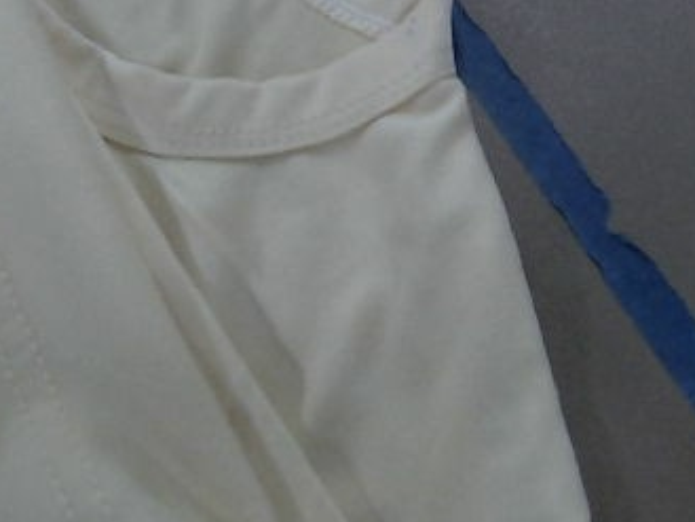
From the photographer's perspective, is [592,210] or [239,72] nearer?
[592,210]

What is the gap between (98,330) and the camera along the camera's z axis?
191 millimetres

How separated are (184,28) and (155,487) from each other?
0.10 meters

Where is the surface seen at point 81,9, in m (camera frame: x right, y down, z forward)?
(-0.062, -0.058, 0.225)

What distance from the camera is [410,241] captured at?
0.19 meters

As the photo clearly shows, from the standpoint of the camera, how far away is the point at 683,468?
0.566ft

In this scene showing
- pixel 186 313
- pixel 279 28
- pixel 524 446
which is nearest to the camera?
pixel 524 446

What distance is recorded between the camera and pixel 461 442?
17.6 centimetres

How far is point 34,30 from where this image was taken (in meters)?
0.21

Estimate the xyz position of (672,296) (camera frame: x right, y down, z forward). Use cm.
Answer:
(6.0, 0.7, 18.1)

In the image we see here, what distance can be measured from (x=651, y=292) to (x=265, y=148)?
0.271 ft

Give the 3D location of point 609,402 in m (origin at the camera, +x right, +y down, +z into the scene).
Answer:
(0.047, 0.026, 0.179)

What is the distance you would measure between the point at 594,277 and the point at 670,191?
0.02 m

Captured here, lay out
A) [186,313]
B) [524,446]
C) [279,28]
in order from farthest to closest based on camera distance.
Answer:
1. [279,28]
2. [186,313]
3. [524,446]

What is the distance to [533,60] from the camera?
20.0 centimetres

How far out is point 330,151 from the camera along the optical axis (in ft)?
0.66

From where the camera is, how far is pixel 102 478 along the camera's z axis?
183 millimetres

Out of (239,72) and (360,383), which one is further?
(239,72)

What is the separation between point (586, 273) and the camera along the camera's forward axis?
18.6cm

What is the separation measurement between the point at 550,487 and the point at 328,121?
8.4 centimetres

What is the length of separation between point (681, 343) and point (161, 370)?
0.10 metres

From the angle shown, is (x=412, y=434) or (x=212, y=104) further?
(x=212, y=104)
